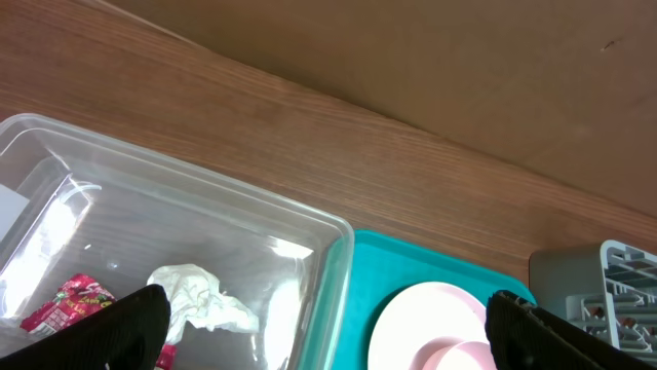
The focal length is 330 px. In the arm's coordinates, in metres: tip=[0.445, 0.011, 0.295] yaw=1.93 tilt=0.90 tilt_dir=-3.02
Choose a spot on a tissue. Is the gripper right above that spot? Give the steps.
Tissue: at (200, 299)
Going straight down, the gripper lands at: (249, 322)
Gap right in the image ≈ -0.050 m
Gap up in the image ≈ 0.019 m
Image right, in the arm's axes = (cos(yaw), sin(yaw)) = (cos(1.93), sin(1.93)) = (-0.352, 0.936)
Image up, in the arm's axes = (-sin(yaw), cos(yaw)) = (-0.936, -0.352)
Move = gap right × image right + gap up × image up = -0.050 × (-0.352, 0.936) + 0.019 × (-0.936, -0.352) = (0.000, -0.053) m
Target = tip + move = (0.445, 0.011) + (0.000, -0.053) = (0.445, -0.042) m
Distance to move = √(0.000² + (-0.053)²) = 0.053 m
Lined up (within 0.02 m)? 0.053 ≥ 0.02, so no
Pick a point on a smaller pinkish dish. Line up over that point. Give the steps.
Smaller pinkish dish: at (452, 354)
Going straight down, the gripper lands at: (249, 322)
Gap right in the image ≈ 0.249 m
Gap up in the image ≈ -0.035 m
Image right, in the arm's axes = (cos(yaw), sin(yaw)) = (cos(1.93), sin(1.93)) = (-0.352, 0.936)
Image up, in the arm's axes = (-sin(yaw), cos(yaw)) = (-0.936, -0.352)
Move = gap right × image right + gap up × image up = 0.249 × (-0.352, 0.936) + (-0.035) × (-0.936, -0.352) = (-0.055, 0.245) m
Target = tip + move = (0.445, 0.011) + (-0.055, 0.245) = (0.390, 0.256) m
Distance to move = √((-0.055)² + 0.245²) = 0.251 m
Lined up before the move (within 0.02 m)? 0.251 ≥ 0.02, so no
